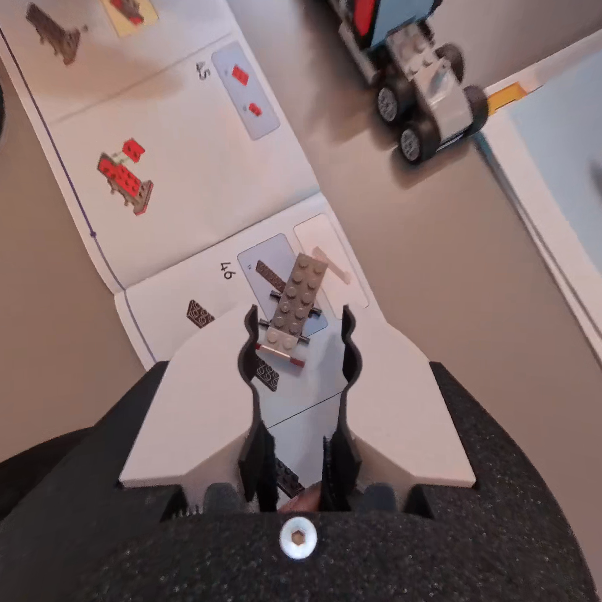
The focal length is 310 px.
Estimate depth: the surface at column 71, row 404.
I'd say 16.6 cm.
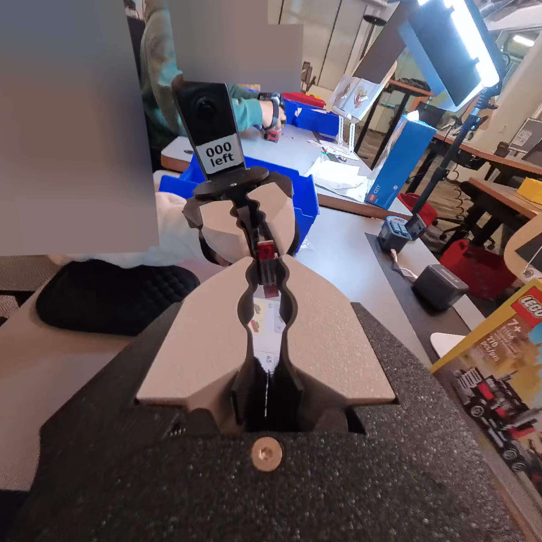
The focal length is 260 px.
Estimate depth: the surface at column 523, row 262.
I'd say 36.3 cm.
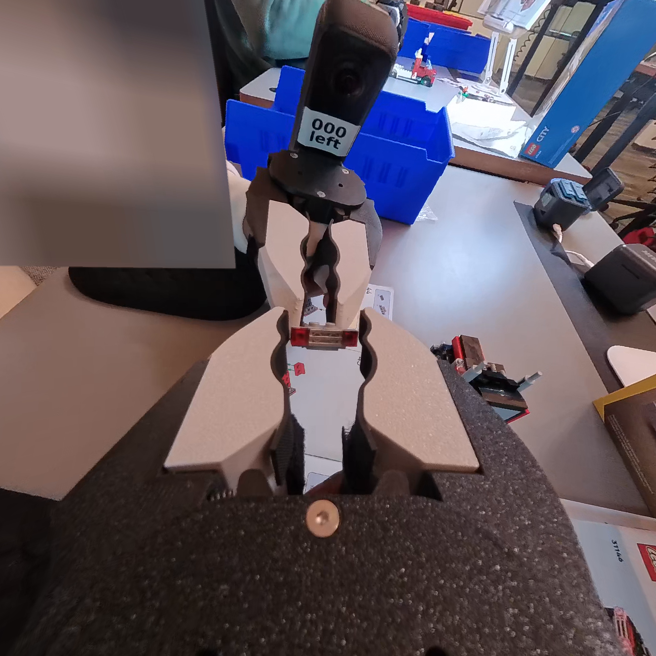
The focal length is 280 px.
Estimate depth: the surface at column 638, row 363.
I'd say 30.9 cm.
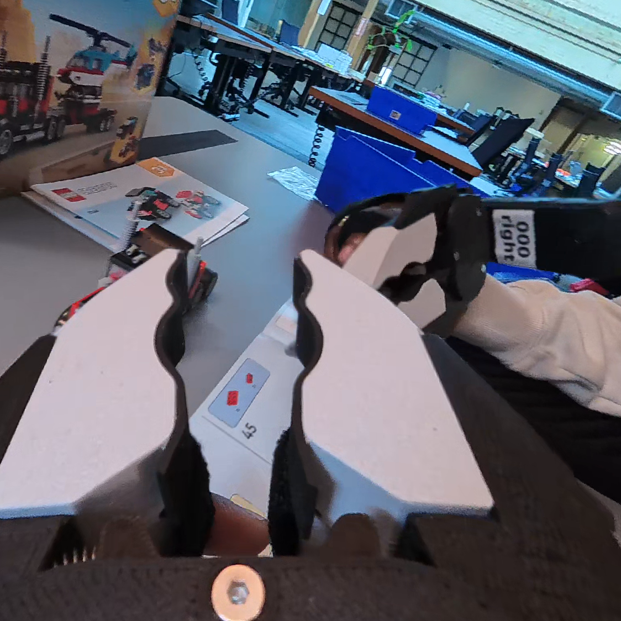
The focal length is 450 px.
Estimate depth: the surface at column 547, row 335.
I'd say 41.1 cm.
